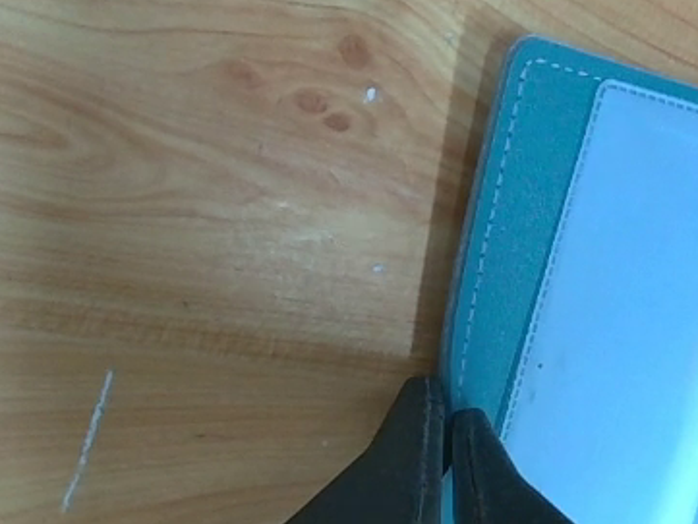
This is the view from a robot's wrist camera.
> Is the open card holder near column 488, row 234 in excess of 6.5 centimetres from the lens? Return a boolean.
True
> What's the camera depth reading for the surface at column 358, row 109? [cm]
~13.8 centimetres
> the depth at the surface at column 176, row 219? [cm]
~13.1 centimetres
> How far does the camera sit from the surface at column 542, row 26? [cm]
~14.7 centimetres
> Measure how far the surface at column 542, row 26 and the open card holder near column 488, row 234 are from each other. [cm]
~3.8 centimetres
